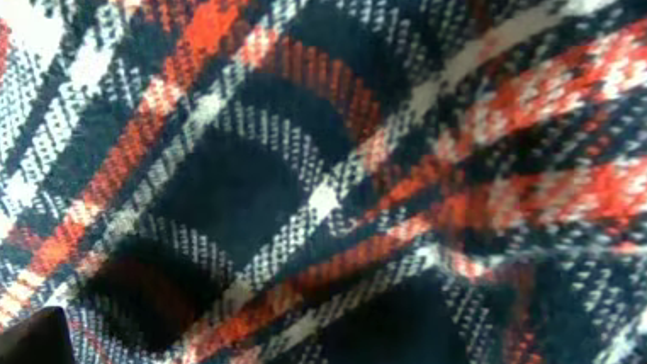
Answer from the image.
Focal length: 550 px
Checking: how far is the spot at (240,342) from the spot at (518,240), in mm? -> About 48 millimeters
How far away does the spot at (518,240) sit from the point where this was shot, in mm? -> About 62 millimeters
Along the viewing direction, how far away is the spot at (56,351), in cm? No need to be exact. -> About 9 centimeters
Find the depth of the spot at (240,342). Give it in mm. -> About 90 millimeters
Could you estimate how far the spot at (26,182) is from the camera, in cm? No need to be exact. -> About 8 centimeters
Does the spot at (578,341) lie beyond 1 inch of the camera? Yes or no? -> Yes
